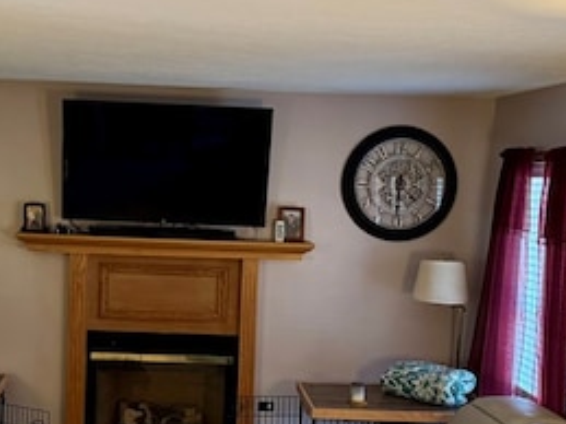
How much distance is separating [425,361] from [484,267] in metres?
0.69

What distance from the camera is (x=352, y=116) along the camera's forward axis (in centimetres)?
580

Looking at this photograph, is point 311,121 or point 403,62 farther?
point 311,121

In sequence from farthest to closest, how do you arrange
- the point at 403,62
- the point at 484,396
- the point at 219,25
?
1. the point at 484,396
2. the point at 403,62
3. the point at 219,25

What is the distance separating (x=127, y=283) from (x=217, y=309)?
58cm

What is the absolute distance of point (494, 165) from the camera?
584 centimetres

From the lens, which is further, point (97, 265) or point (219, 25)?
point (97, 265)

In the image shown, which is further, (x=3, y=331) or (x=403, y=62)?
(x=3, y=331)

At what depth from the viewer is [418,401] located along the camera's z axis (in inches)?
208

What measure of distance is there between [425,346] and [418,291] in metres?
0.52

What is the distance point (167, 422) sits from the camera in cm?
577

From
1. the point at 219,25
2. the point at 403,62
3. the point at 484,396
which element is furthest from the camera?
the point at 484,396

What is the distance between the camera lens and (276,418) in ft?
19.0

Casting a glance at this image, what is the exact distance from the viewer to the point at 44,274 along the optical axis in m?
5.55

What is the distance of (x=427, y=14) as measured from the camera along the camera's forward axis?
2949mm

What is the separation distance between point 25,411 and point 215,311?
4.42 feet

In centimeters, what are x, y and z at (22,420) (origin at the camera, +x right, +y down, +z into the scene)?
(-162, 130, 557)

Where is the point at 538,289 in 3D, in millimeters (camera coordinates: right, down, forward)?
(1338, 417, 5018)

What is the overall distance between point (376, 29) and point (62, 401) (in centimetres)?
340

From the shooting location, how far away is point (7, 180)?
5.52 m

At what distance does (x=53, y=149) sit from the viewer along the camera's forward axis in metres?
5.54

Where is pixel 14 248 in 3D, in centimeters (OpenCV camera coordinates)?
(-165, 22, 553)

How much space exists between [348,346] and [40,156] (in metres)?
2.24
